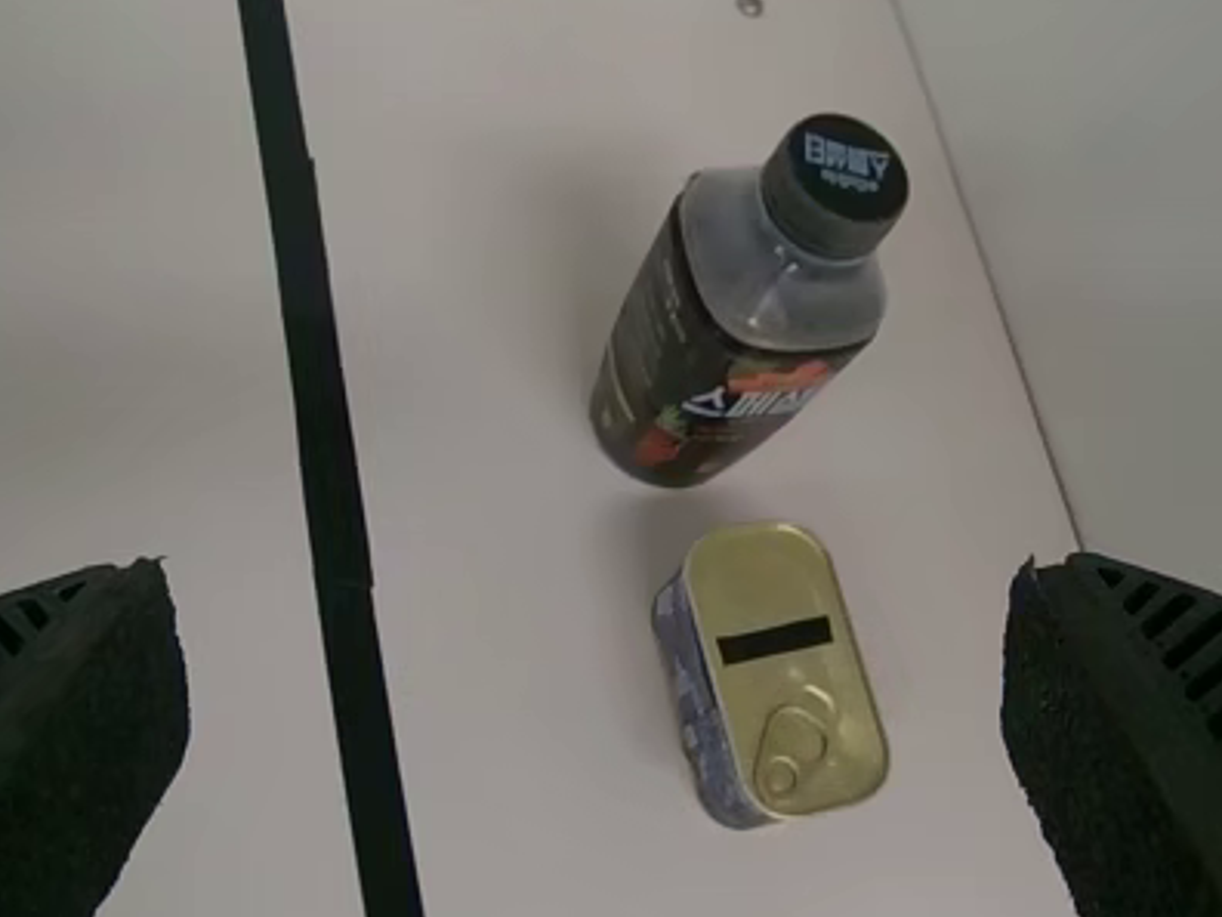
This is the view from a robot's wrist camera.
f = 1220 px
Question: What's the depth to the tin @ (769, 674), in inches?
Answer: 16.1 in.

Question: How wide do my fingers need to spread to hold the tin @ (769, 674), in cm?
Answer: 6.5 cm, roughly.

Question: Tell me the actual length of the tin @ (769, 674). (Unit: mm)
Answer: Around 100 mm, longest side.

